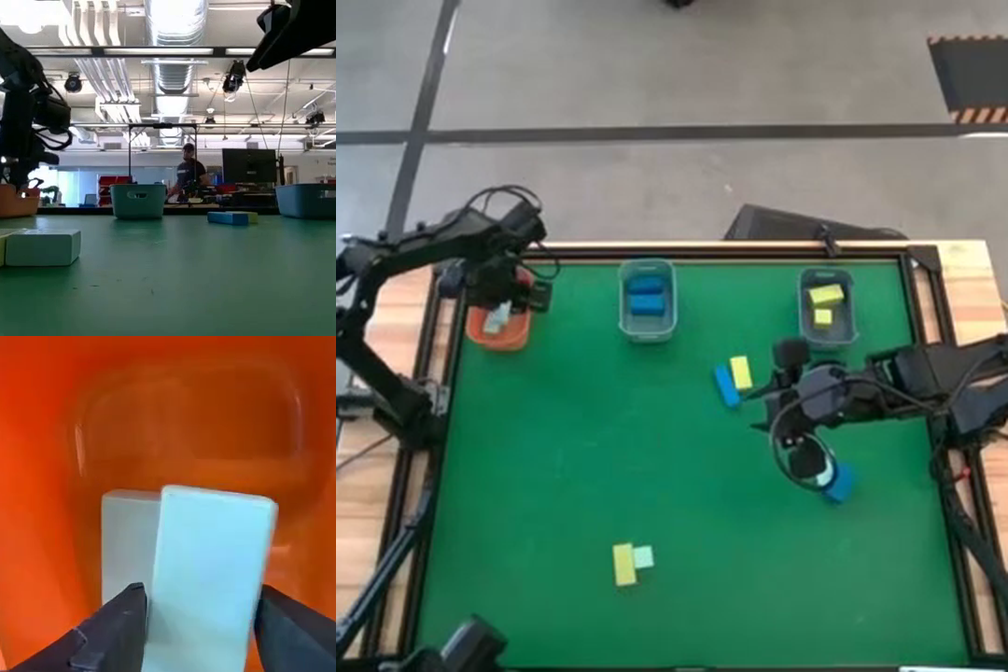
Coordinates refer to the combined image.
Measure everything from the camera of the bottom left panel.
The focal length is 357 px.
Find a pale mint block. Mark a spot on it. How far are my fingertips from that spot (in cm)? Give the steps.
Where the fingertips would meet: pixel (200, 598), depth ≈ 11.0 cm
Pale mint block: pixel (210, 577), depth ≈ 9.2 cm
Forward = object depth - fingertip depth = 9.2 - 11.0 = -1.8 cm
Right of the fingertips ≈ 0.1 cm
Down from the fingertips ≈ -0.8 cm
Straight-line distance = √(forward² + right² + down²) = √((-1.8)² + 0.1² + (-0.8)²) = 2.0 cm
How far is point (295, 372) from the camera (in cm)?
11.7
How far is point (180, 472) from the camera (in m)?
0.132
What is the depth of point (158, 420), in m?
0.128
